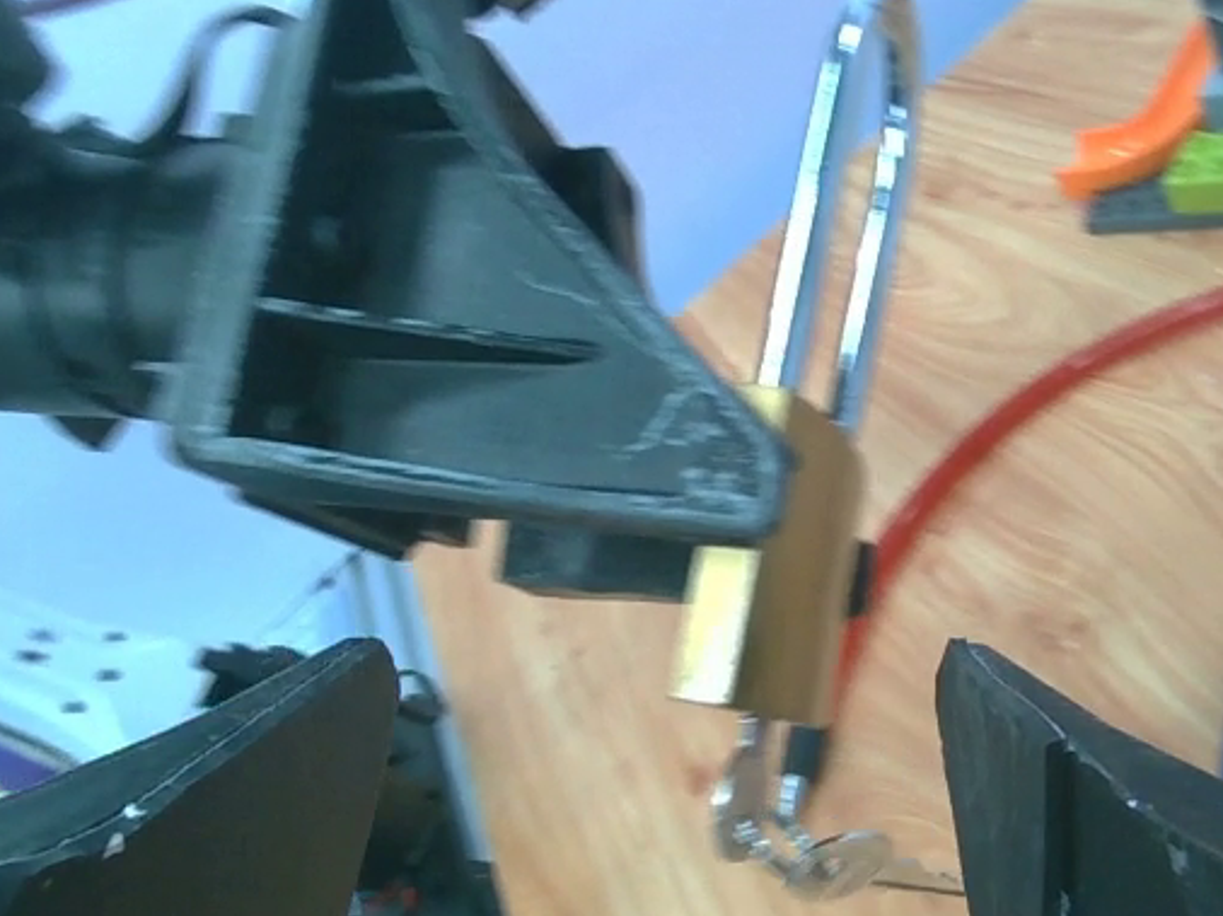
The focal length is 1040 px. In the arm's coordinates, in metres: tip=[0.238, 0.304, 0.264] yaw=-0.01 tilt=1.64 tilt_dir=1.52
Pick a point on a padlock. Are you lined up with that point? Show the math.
Padlock: at (769, 595)
Where the gripper would land, going straight down: (739, 747)
Error right in the picture ≈ 0.021 m
Error up in the picture ≈ 0.003 m
Picture right, in the arm's axes = (cos(yaw), sin(yaw)) = (cos(-0.01), sin(-0.01)) = (1.000, -0.010)
Picture up, in the arm's axes = (-sin(yaw), cos(yaw)) = (0.010, 1.000)
Move = error right · picture right + error up · picture up = 0.021 · (1.000, -0.010) + 0.003 · (0.010, 1.000) = (0.021, 0.003) m
Target = tip + move = (0.238, 0.304) + (0.021, 0.003) = (0.259, 0.307) m
Distance to move = √(0.021² + 0.003²) = 0.021 m
Lined up (within 0.02 m)? 0.021 ≥ 0.02, so no
